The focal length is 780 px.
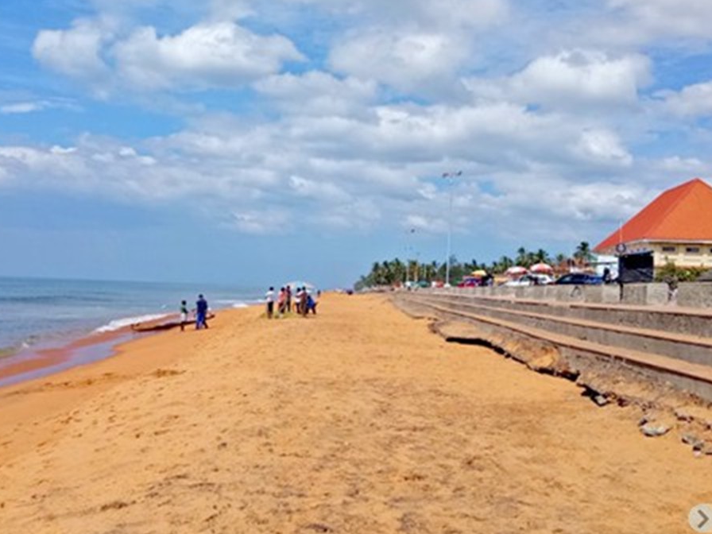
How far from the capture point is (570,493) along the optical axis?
547 centimetres

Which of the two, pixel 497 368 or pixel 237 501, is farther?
pixel 497 368

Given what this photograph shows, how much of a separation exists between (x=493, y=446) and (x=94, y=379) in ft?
40.3

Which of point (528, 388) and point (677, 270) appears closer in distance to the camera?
point (528, 388)

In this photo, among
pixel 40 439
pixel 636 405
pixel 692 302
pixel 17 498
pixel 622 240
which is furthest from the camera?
pixel 622 240

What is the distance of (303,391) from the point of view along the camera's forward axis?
31.7 ft

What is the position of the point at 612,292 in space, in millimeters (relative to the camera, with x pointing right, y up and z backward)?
(4971, -487, -15166)

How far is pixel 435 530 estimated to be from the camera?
4.59 metres

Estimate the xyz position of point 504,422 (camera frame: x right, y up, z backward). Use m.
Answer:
(1.55, -1.62, -8.14)

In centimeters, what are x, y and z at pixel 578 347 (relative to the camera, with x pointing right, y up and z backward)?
(304, -110, -1067)

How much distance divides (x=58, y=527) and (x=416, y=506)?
228cm

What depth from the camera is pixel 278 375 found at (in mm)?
11220

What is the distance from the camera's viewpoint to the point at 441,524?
4.69m

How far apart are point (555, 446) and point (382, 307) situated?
39.1m

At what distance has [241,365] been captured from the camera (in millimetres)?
13036

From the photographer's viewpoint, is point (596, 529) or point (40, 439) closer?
point (596, 529)

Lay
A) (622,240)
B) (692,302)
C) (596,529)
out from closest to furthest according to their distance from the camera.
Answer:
(596,529), (692,302), (622,240)

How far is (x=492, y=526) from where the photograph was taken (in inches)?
184

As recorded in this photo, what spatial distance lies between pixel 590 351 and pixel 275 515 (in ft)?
21.3

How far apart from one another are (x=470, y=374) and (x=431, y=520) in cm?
755

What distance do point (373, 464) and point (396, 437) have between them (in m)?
1.03

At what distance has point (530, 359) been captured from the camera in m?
12.6

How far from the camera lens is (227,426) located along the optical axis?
747 centimetres
